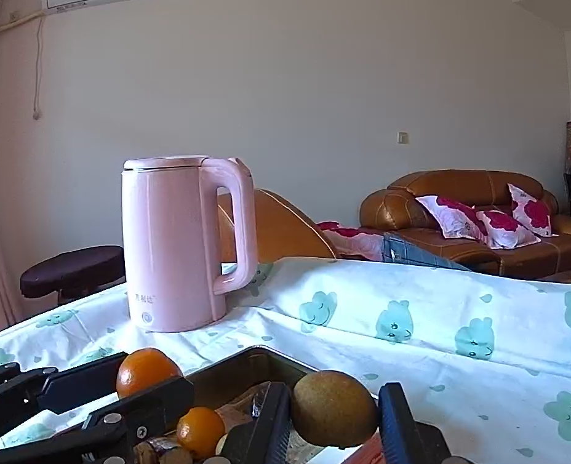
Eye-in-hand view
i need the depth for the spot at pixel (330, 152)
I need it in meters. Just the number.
2.542
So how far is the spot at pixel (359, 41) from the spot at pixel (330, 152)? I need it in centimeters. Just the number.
89.3
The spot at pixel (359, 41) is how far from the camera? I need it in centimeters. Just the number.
249.2
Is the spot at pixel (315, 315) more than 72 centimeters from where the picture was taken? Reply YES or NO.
NO.
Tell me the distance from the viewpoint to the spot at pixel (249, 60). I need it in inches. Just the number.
89.7
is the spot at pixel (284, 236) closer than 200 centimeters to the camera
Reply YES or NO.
YES.
